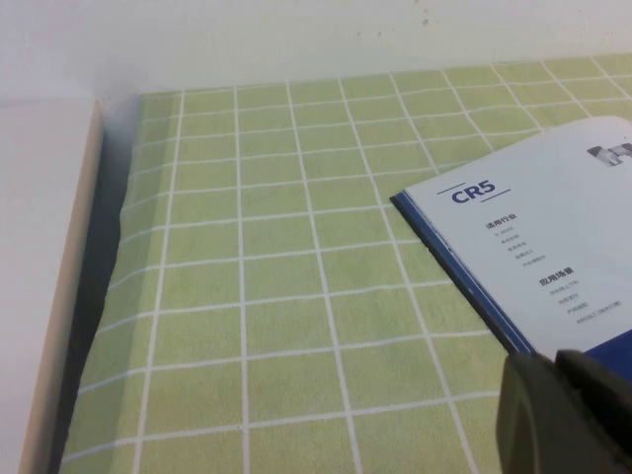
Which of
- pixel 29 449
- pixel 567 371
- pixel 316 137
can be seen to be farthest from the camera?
pixel 316 137

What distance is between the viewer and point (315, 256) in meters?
0.40

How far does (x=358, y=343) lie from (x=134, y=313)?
137 millimetres

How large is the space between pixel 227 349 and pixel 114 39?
368mm

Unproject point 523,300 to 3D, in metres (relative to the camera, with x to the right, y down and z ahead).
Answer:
(0.127, 0.033, 0.360)

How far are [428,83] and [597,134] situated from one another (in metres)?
0.17

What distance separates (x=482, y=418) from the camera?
29.7 cm

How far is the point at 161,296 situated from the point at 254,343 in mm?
73

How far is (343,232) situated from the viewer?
0.42 metres

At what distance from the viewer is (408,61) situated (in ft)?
2.05

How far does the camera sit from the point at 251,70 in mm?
605

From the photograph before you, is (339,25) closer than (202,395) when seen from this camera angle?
No

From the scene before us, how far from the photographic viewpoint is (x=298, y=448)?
0.29 m

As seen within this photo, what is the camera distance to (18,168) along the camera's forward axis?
508 mm

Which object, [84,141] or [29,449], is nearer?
[29,449]

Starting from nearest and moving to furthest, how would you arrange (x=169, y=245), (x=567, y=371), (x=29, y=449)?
1. (x=567, y=371)
2. (x=29, y=449)
3. (x=169, y=245)

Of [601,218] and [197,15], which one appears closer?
[601,218]

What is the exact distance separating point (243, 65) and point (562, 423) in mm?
566

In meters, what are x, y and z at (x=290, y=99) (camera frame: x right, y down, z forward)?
(-0.021, -0.144, 0.588)

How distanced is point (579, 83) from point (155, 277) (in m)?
0.46

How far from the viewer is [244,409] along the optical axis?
305 millimetres

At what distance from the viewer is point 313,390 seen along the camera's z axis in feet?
1.03

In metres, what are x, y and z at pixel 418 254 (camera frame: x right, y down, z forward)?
(0.071, 0.006, 0.398)
